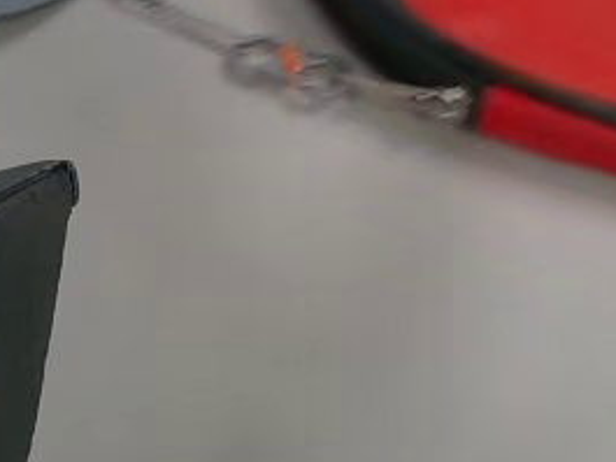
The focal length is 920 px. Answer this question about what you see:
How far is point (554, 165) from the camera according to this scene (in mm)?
218

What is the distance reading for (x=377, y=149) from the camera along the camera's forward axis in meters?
0.218

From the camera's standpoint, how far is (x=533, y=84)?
0.691 ft

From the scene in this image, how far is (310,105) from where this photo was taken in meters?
0.223
